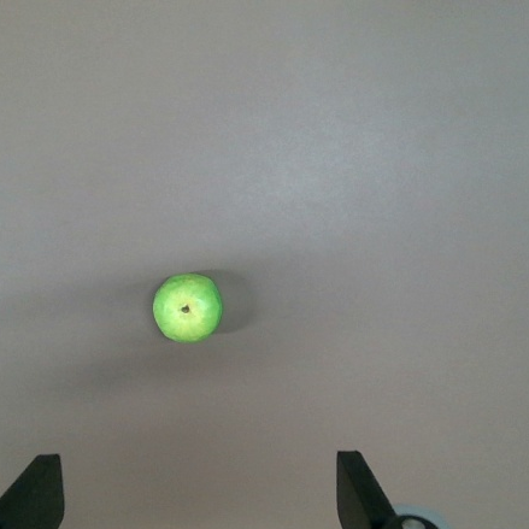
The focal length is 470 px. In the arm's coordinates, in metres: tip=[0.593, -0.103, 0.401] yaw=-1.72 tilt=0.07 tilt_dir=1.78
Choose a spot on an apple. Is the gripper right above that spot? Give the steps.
Apple: pixel (188, 301)
Going straight down, the gripper lands at: (239, 293)
Gap right in the picture ~ -0.052 m
Gap up in the picture ~ 0.001 m
Picture right, in the arm's axes = (cos(yaw), sin(yaw)) = (cos(-1.72), sin(-1.72)) = (-0.149, -0.989)
Picture up, in the arm's axes = (-sin(yaw), cos(yaw)) = (0.989, -0.149)
Move = gap right * picture right + gap up * picture up = -0.052 * (-0.149, -0.989) + 0.001 * (0.989, -0.149) = (0.009, 0.051) m
New position = tip + move = (0.593, -0.103) + (0.009, 0.051) = (0.602, -0.052) m
Length of the move = sqrt(0.009**2 + 0.051**2) = 0.052 m
Lined up (within 0.02 m)? 0.052 >= 0.02, so no
